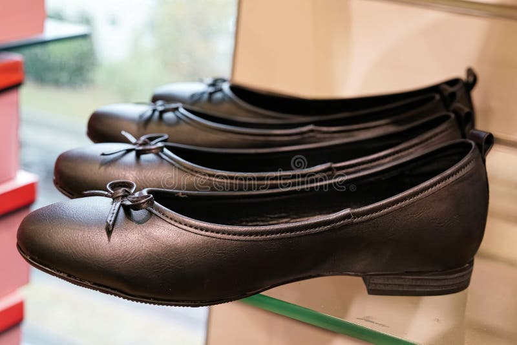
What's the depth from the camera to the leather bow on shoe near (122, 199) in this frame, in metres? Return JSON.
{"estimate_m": 0.447}
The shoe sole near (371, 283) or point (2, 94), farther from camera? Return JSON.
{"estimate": "point (2, 94)"}
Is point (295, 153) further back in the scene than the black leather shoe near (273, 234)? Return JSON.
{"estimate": true}
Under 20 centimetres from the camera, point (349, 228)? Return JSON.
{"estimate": false}
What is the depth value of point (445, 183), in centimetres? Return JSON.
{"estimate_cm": 46.7}
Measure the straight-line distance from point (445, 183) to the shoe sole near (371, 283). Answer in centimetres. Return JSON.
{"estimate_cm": 7.0}
